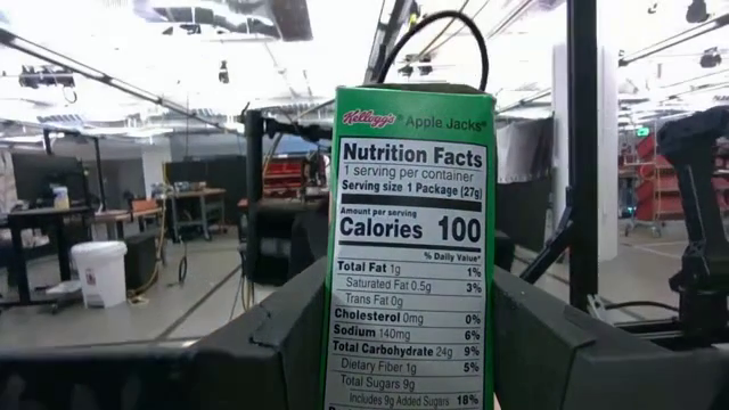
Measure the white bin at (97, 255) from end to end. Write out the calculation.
True size ≈ 62.9 cm
Edge pixels: (99, 242), (99, 305)
Size in the image = 305 - 242 = 63 px
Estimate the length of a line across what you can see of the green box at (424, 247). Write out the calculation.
True size ≈ 3.9 cm
Edge pixels: (329, 246), (493, 248)
Size in the image = √((493 - 329)² + (248 - 246)²) = 164 px
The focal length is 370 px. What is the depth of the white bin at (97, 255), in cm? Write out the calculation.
Depth = focal length × true size / size in the image = 370 × 62.9 / 63 = 369.4 cm
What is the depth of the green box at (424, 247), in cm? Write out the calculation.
Depth = focal length × true size / size in the image = 370 × 3.9 / 164 = 8.8 cm
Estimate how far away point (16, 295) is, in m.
3.64
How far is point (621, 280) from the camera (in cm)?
341.6
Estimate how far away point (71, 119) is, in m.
5.04
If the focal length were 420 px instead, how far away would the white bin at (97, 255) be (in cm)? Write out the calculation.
Depth = focal length × true size / size in the image = 420 × 62.9 / 63 = 419.3 cm
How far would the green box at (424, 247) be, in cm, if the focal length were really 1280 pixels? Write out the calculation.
Depth = focal length × true size / size in the image = 1280 × 3.9 / 164 = 30.4 cm
